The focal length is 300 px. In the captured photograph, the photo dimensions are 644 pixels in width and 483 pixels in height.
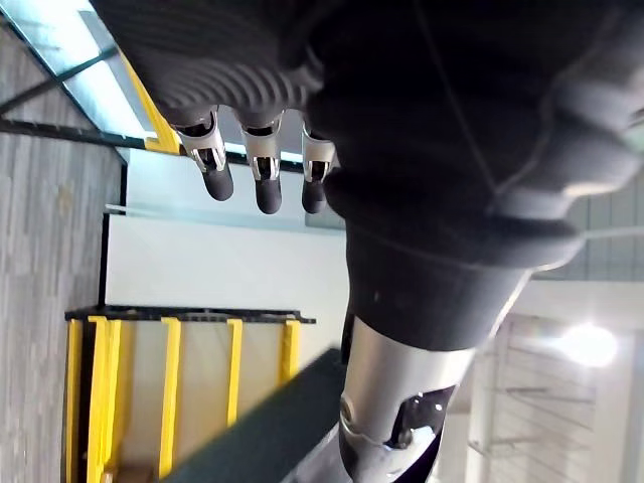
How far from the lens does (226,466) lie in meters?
0.098

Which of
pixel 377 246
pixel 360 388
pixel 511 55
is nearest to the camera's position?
pixel 511 55

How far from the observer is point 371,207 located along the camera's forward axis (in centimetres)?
6.1

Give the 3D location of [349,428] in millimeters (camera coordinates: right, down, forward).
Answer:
(6, 58, 100)

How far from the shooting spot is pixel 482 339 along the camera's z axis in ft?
0.262

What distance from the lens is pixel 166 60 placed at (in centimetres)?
6.3

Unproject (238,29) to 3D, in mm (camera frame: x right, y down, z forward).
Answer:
(-15, -37, 51)

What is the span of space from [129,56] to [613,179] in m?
0.097

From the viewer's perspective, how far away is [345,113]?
2.11 inches

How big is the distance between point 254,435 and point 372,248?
85 mm

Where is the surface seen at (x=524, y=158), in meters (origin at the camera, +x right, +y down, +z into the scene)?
(0.030, -0.014, 0.047)

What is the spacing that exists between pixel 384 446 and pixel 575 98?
9.8 cm

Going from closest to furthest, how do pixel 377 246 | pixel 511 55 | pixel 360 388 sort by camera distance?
pixel 511 55
pixel 377 246
pixel 360 388

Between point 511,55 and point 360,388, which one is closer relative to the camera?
point 511,55

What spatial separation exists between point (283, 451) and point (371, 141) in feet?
0.335

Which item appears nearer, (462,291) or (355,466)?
(462,291)

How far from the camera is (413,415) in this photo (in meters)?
0.089

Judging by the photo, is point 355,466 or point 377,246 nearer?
point 377,246

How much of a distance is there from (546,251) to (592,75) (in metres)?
0.029

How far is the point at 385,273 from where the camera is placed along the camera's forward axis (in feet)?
0.233

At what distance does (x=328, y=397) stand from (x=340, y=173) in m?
0.093

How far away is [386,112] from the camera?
0.050 metres

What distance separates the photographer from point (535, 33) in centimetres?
3.8
